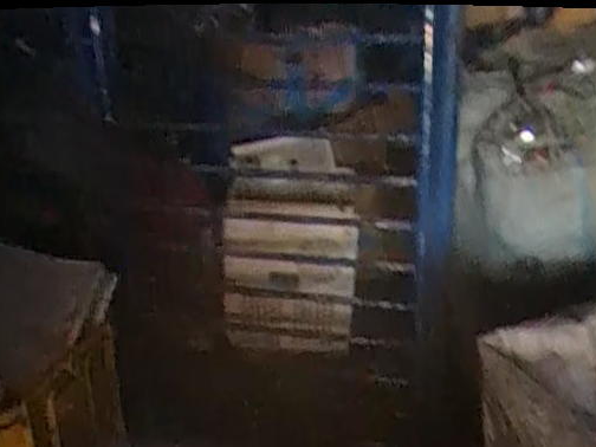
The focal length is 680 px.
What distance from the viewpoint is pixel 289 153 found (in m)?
1.375

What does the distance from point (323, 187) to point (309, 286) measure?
0.753 feet

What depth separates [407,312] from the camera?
1167 millimetres

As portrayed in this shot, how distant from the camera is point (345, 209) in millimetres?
1270

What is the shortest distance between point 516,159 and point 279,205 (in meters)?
0.460

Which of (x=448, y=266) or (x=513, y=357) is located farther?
(x=448, y=266)

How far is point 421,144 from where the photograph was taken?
102.6 centimetres

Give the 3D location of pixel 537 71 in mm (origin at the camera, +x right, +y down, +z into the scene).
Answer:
(381, -242, 1065)

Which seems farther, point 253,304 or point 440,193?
point 253,304

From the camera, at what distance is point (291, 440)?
4.383 feet

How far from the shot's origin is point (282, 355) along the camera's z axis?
4.684 feet

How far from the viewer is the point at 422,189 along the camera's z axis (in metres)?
1.077

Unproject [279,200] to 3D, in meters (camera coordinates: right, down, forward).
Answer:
(-0.034, -0.043, 1.286)

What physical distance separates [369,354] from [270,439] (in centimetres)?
26.7

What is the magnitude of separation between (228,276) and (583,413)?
2.388ft

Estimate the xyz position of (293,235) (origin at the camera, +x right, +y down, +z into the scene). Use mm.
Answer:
(-7, 22, 1234)

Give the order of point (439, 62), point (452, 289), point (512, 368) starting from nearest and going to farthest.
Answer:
point (512, 368) < point (439, 62) < point (452, 289)

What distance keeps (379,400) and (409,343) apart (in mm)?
148

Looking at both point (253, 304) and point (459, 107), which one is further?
point (253, 304)

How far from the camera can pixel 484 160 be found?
40.53 inches

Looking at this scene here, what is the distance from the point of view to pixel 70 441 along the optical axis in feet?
3.912

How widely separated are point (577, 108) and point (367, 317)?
0.512 metres

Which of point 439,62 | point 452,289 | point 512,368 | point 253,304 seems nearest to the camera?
point 512,368
